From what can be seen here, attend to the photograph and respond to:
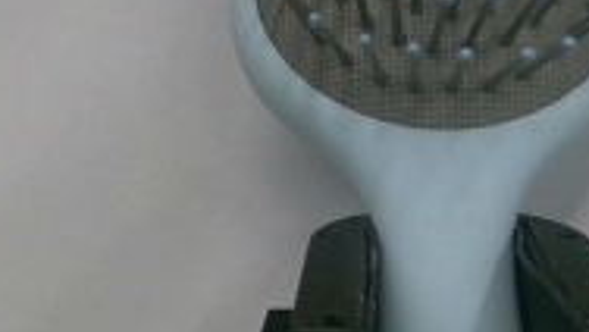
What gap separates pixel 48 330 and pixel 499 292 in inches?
3.44

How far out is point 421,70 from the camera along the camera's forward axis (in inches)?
3.79

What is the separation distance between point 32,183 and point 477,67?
0.326ft

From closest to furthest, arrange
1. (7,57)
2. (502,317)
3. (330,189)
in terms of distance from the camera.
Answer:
1. (502,317)
2. (330,189)
3. (7,57)

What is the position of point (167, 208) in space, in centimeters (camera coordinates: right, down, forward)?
(-2.5, 0.9, 14.2)

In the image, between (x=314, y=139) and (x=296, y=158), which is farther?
(x=296, y=158)

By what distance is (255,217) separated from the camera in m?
0.14

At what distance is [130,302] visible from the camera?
13.2 cm

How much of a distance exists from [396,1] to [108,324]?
80 millimetres

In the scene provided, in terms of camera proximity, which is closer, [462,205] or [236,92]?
[462,205]

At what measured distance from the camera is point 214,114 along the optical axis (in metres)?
0.15

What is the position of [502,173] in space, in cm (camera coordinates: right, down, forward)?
(2.9, 0.1, 9.3)

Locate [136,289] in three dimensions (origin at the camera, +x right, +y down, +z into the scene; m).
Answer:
(-0.030, 0.024, 0.133)

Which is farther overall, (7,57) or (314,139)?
(7,57)

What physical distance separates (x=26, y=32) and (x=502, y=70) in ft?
0.41

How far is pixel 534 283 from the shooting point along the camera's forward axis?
0.266 ft

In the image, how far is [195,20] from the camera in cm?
16.8

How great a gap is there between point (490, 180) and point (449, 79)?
0.050 ft

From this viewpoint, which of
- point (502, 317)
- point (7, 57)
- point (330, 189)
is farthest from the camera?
point (7, 57)

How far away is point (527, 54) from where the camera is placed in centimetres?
9.2

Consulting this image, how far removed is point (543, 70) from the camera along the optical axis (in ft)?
0.31

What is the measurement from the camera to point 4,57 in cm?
17.2
